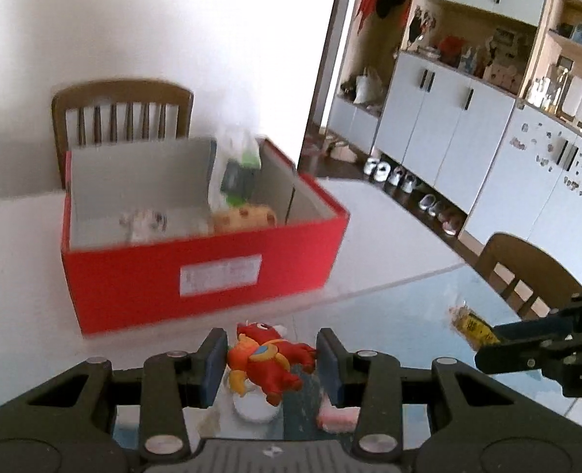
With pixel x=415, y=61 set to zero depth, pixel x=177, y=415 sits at -214.3 cm.
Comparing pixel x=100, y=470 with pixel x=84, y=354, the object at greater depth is pixel x=84, y=354.
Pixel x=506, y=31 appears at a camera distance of 183.4 cm.
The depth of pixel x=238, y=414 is 28.1 cm.
